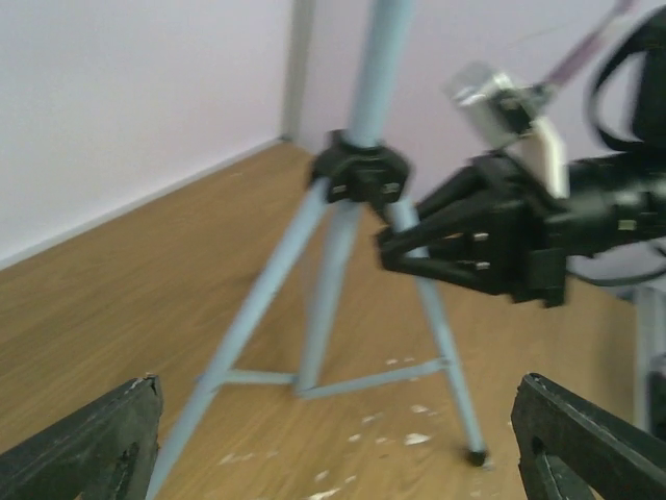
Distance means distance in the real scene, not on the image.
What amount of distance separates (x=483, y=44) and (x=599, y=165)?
49.1cm

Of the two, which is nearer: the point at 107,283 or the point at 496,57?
the point at 107,283

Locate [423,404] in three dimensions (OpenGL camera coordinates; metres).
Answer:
(0.098, -0.162, -0.438)

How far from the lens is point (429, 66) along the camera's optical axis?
0.685m

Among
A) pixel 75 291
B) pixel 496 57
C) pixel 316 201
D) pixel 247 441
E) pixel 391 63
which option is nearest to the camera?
pixel 391 63

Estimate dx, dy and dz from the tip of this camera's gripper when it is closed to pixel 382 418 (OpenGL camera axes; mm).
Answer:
(51, -134, -322)

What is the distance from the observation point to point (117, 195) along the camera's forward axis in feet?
1.977

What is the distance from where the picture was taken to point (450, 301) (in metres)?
0.567

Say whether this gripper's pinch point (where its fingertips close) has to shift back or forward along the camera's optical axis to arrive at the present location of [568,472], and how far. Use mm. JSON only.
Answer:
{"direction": "back", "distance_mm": 17}

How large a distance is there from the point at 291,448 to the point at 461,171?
28.8cm

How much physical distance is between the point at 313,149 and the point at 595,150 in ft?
1.733

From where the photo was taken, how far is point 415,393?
44.6 cm

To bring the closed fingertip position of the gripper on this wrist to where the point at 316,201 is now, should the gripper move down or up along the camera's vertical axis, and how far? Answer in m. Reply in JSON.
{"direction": "up", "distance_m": 0.064}

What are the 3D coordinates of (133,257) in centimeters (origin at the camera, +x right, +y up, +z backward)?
(-25.7, -0.4, -52.8)

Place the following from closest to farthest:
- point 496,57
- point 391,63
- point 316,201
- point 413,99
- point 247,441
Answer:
point 391,63, point 316,201, point 247,441, point 496,57, point 413,99

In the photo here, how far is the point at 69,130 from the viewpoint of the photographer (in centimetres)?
50.0

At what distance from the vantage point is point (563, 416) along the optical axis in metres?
0.072

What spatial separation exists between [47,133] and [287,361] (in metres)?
0.391

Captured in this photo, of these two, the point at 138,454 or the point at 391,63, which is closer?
the point at 138,454

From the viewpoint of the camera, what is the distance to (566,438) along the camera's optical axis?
71mm

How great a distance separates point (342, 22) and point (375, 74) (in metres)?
0.617

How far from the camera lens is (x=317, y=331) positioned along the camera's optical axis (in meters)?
0.346

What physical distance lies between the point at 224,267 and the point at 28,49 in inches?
12.40

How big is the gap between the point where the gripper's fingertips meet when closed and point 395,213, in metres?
0.168

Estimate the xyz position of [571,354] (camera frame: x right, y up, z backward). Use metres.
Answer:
(0.315, -0.131, -0.531)

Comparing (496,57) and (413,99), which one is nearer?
(496,57)

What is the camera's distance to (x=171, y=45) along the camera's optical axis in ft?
1.853
